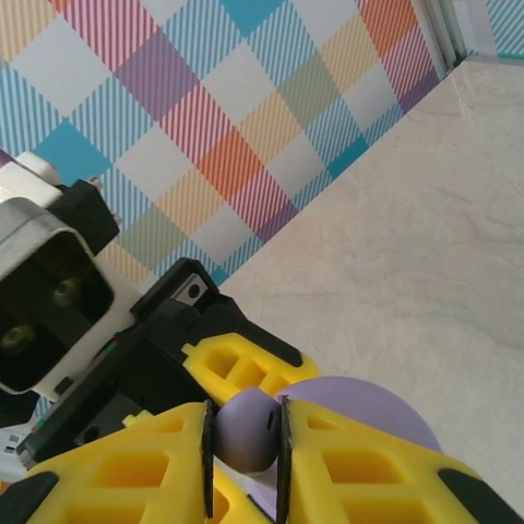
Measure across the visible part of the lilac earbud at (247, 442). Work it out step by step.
Actual size ≈ 1.6 cm
Endpoints: (247, 389), (247, 474)
Apparent size = 474 - 389 = 85 px
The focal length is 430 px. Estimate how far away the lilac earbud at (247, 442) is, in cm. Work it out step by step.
Depth = focal length · actual size / apparent size = 430 · 1.6 / 85 = 8.1 cm
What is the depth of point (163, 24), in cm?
56.7
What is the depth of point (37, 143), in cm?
57.3
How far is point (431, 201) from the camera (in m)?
0.562
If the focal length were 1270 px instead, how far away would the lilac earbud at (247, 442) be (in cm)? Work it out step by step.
Depth = focal length · actual size / apparent size = 1270 · 1.6 / 85 = 23.9 cm
